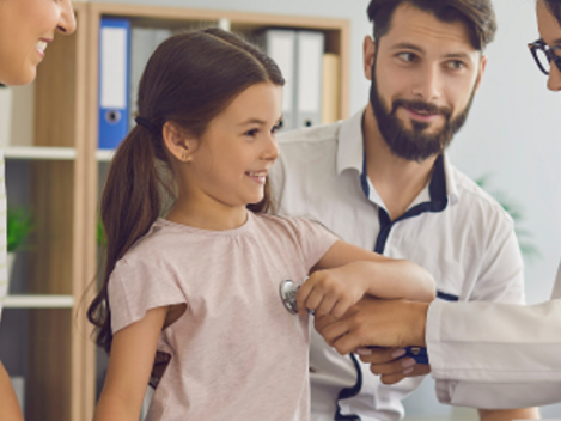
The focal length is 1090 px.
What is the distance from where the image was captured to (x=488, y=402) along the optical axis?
151cm

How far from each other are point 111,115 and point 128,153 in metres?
1.40

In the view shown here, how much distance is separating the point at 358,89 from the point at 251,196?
2129 millimetres

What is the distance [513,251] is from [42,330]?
1.58 meters

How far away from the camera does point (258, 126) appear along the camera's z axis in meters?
1.44

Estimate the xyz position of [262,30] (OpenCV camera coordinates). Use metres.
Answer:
(-0.05, -0.50, 3.04)

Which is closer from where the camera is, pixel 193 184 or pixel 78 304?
pixel 193 184

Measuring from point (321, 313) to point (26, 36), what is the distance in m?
0.52

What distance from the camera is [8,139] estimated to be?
2.92m

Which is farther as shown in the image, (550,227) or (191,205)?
(550,227)

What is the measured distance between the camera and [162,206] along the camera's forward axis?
152cm

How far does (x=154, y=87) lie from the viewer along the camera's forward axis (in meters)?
1.48

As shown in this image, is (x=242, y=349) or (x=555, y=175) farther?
(x=555, y=175)

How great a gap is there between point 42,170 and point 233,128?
175 cm

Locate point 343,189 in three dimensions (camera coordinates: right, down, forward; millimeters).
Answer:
(114, -38, 1961)

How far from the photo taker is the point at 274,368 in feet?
4.53

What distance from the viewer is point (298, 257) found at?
1505 millimetres

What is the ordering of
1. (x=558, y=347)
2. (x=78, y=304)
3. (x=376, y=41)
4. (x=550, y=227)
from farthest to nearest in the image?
(x=550, y=227) → (x=78, y=304) → (x=376, y=41) → (x=558, y=347)

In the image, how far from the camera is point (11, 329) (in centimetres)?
313

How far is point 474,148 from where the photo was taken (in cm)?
370

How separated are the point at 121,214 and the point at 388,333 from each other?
0.40m

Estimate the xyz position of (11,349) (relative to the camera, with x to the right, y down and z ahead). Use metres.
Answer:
(-0.77, 0.40, 3.13)

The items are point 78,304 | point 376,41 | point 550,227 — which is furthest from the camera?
point 550,227
